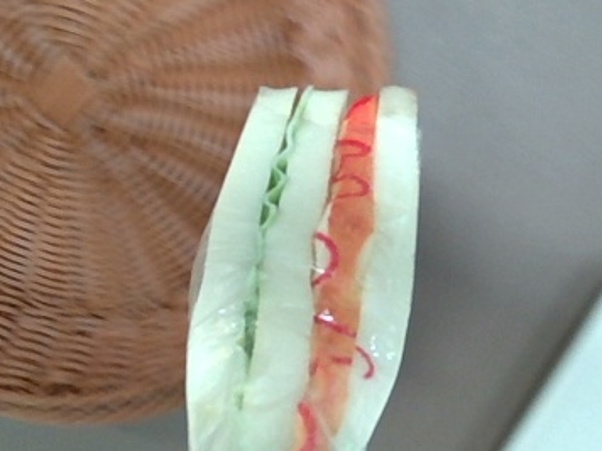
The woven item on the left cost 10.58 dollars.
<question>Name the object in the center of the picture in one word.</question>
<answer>Sandwich</answer>
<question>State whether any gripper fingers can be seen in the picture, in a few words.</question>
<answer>No fingers visible</answer>
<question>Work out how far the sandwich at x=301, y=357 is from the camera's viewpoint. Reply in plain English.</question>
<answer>I'd estimate 12.9 cm.</answer>
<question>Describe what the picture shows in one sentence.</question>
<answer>A wrapped sandwich with green and orange-red fillings is in front of a round brown wicker basket on a grey surface.</answer>
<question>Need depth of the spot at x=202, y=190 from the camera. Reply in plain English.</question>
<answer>Depth: 31.5 cm.</answer>
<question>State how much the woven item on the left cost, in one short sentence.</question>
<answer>It cost 10.58 dollars.</answer>
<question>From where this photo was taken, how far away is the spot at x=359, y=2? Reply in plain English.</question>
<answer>I'd say 24.7 cm.</answer>
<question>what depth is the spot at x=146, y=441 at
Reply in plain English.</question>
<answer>35.9 cm from the camera.</answer>
